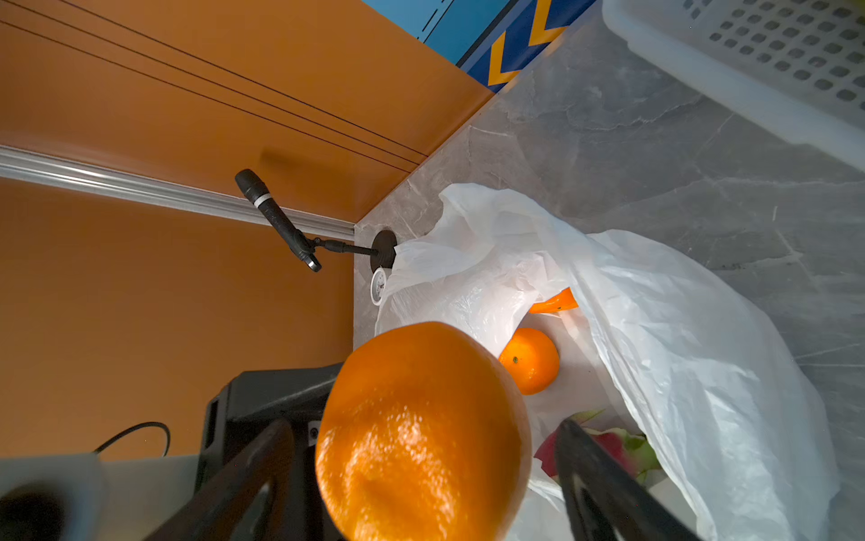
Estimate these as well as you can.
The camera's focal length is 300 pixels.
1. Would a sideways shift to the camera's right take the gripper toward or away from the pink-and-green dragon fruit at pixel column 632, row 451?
toward
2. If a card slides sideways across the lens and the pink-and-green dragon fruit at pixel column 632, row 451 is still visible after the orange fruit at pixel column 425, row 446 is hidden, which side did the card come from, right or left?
left
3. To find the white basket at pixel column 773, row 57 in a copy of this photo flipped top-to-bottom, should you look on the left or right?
right
